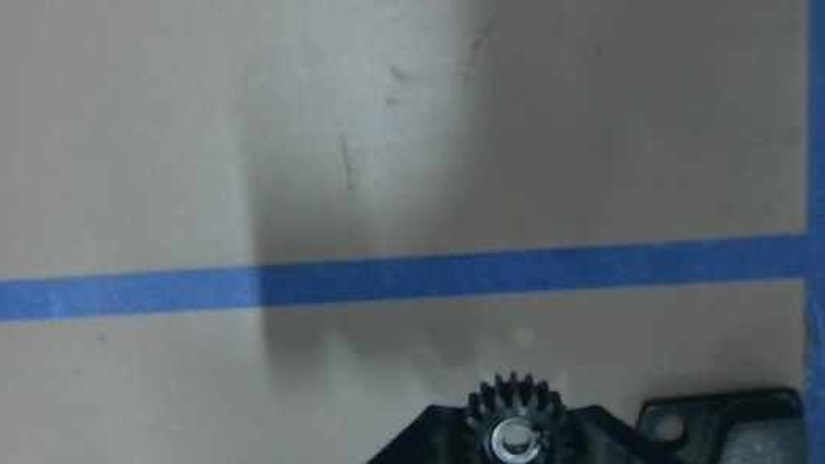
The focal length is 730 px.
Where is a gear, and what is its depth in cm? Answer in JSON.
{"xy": [518, 423], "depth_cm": 13.8}
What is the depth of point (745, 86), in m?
0.149
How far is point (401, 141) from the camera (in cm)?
15.4
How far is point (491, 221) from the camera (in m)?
0.158
